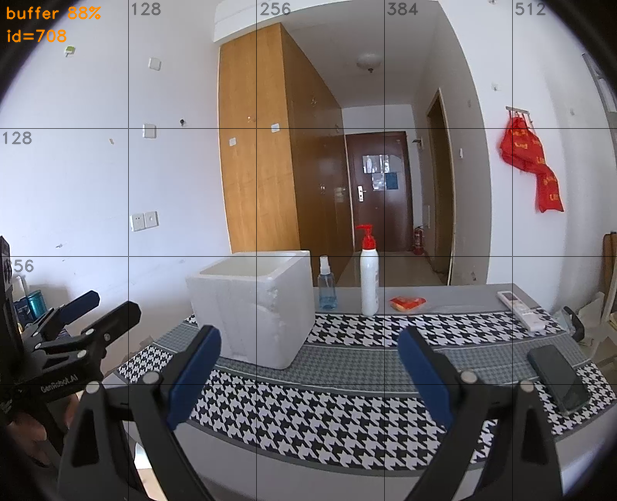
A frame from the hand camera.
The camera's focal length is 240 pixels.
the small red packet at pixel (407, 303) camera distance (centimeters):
49.8
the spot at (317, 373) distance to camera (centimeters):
34.8
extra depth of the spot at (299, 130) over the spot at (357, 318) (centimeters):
109.4
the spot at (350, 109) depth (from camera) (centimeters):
342.4
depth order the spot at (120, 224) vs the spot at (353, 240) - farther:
spot at (353, 240)
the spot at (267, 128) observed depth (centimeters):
146.3
